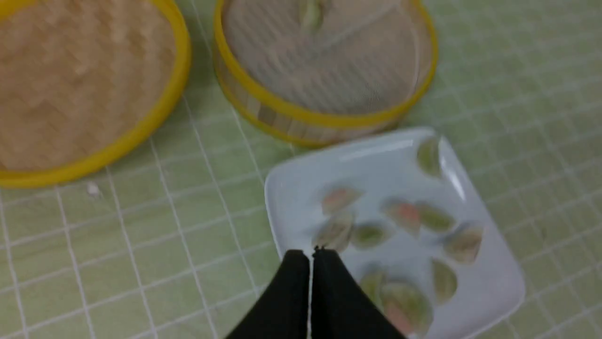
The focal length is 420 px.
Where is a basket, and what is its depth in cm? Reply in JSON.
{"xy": [325, 85], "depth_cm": 46.7}
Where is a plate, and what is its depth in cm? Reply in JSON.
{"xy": [370, 166], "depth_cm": 46.9}
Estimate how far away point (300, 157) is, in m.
0.441
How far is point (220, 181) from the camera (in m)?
0.434
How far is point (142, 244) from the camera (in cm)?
39.7
